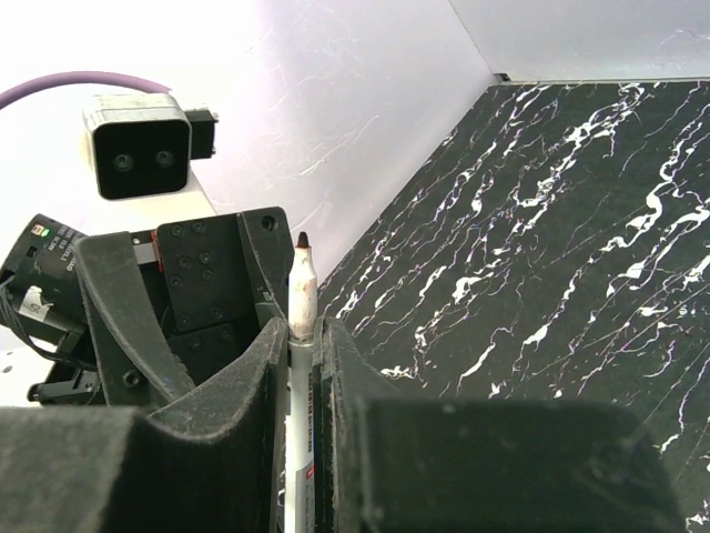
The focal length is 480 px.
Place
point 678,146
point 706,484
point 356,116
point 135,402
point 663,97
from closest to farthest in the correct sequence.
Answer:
point 135,402, point 706,484, point 678,146, point 663,97, point 356,116

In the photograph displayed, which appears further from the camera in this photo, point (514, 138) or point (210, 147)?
point (514, 138)

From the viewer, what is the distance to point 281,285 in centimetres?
21.5

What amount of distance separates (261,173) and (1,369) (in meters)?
0.48

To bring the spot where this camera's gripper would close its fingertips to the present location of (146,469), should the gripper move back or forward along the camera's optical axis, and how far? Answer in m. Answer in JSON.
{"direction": "back", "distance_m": 0.113}

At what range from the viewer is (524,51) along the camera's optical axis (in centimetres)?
76.9

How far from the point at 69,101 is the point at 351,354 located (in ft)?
2.13

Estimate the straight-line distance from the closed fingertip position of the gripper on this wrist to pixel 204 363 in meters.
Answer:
0.08

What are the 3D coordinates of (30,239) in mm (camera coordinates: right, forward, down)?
(-175, 248, -15)

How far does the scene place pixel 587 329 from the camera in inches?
18.49

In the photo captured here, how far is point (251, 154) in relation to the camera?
2.370 ft

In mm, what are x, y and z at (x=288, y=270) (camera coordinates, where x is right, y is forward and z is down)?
(-31, 222, 2)

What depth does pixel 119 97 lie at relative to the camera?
20.7 cm

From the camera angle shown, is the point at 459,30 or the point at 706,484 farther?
the point at 459,30

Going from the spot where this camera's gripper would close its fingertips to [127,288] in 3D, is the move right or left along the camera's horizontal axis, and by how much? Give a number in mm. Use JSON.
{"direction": "left", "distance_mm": 75}

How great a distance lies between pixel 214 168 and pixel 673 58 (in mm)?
610

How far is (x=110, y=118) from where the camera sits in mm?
194

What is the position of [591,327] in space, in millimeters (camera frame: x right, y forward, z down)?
(225, 469, 58)

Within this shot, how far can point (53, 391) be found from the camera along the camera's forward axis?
300mm

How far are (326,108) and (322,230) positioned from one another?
19.7cm

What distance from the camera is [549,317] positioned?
50.4 centimetres

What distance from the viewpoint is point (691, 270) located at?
1.453 feet

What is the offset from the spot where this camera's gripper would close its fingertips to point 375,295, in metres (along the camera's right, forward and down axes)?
(0.045, 0.551, 0.024)

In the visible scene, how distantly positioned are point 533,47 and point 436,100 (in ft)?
0.55

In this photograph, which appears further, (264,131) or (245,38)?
(264,131)

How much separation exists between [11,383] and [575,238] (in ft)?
1.77

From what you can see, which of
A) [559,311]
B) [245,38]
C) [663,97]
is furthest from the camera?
[245,38]
